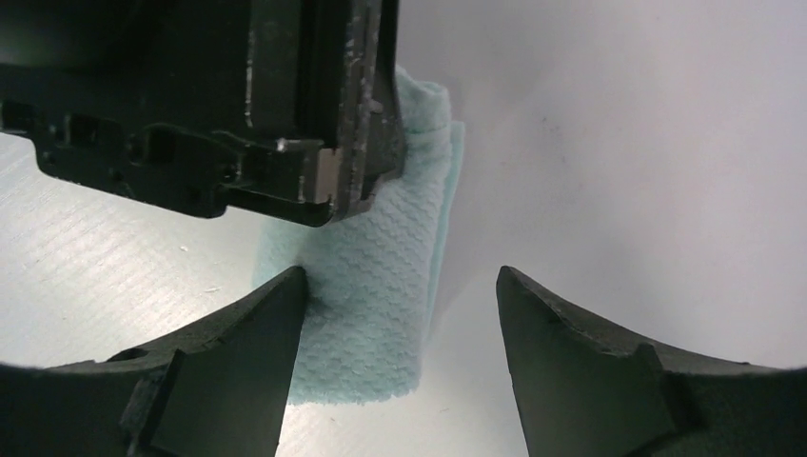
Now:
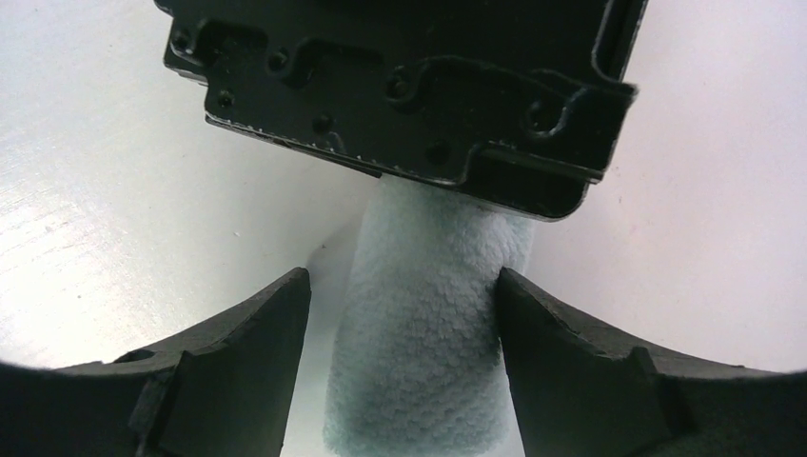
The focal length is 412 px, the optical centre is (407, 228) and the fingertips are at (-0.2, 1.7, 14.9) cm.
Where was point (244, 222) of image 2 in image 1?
[190, 239]
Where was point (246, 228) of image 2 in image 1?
[190, 243]
